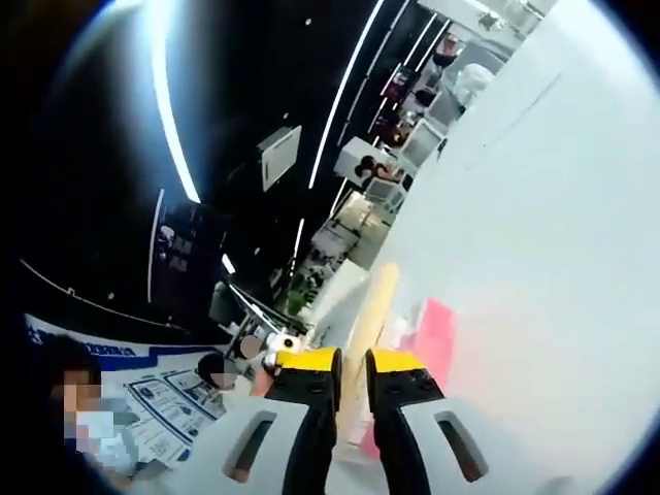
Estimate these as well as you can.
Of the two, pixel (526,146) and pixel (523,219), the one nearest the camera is pixel (523,219).
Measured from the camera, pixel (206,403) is 110.0 centimeters away.
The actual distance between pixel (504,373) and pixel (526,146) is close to 26.3 centimeters.
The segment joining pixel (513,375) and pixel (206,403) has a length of 189.1 centimeters.
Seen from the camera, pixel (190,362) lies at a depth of 161.1 centimeters.
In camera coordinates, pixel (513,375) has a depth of 8.4 centimeters.
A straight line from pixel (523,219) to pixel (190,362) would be 260.1 centimeters long.
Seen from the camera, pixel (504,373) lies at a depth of 9.1 centimeters.
